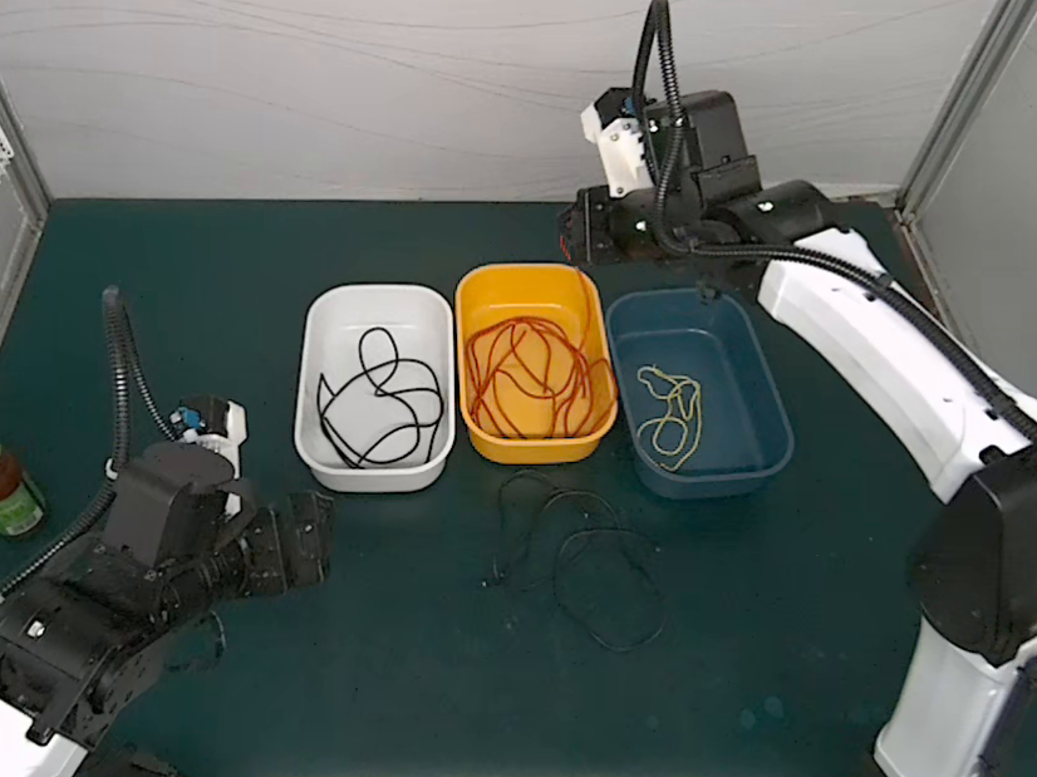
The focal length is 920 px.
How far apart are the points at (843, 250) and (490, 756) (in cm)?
52.9
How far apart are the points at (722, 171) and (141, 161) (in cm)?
82.0
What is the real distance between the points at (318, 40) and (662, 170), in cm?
54.0
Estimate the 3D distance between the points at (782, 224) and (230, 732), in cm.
64.0
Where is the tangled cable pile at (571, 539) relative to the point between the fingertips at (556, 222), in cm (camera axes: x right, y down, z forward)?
2.2, 31.3, 5.3
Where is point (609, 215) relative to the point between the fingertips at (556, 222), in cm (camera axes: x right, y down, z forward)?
3.0, 0.1, -10.7
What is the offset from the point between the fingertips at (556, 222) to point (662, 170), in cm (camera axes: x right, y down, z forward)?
5.5, -2.6, -18.6
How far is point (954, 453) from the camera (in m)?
0.500
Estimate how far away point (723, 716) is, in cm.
82.2
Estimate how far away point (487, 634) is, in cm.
87.1
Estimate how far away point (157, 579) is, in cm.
53.0
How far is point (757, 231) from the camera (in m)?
0.609
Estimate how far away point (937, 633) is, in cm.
53.6
